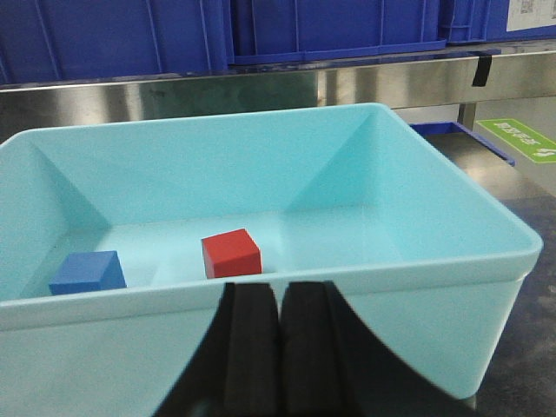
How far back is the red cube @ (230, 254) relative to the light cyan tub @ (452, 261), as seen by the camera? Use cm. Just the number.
11.1
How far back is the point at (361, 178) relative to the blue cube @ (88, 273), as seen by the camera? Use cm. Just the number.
12.6
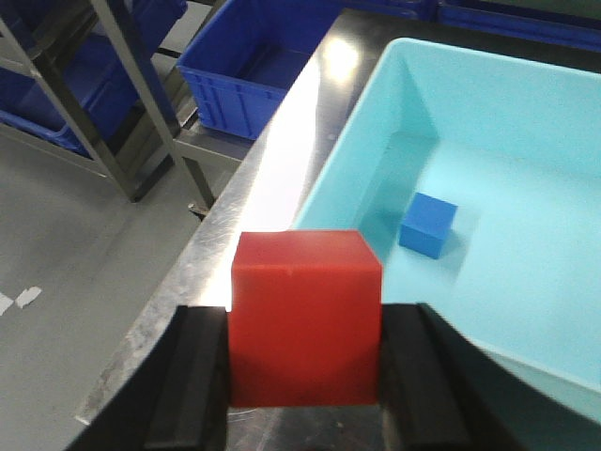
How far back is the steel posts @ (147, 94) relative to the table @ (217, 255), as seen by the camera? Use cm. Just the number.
50.3
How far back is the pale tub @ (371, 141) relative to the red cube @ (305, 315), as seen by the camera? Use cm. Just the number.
29.7
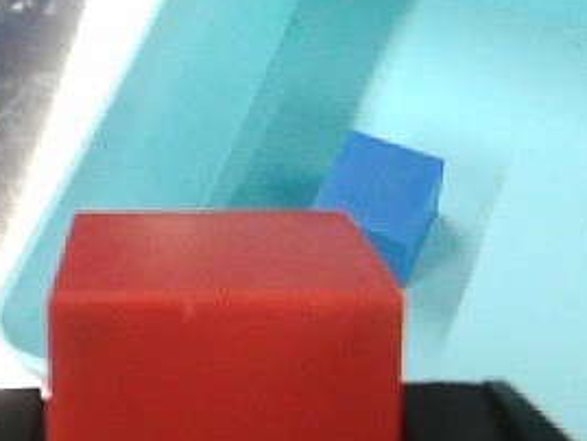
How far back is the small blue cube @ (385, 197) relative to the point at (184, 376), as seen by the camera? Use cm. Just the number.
25.4
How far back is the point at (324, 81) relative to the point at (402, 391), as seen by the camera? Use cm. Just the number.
31.0
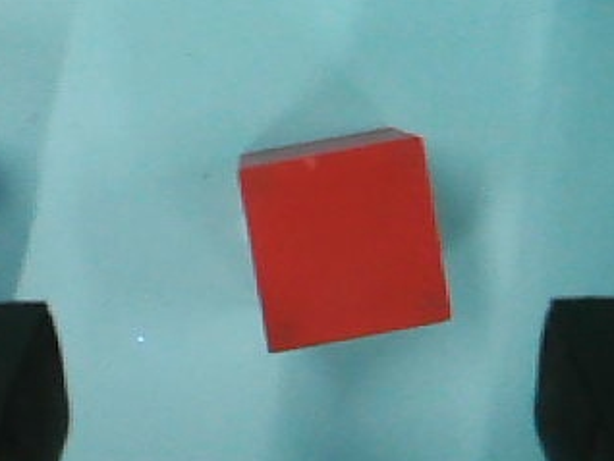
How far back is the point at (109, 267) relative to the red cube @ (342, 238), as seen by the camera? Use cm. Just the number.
3.0
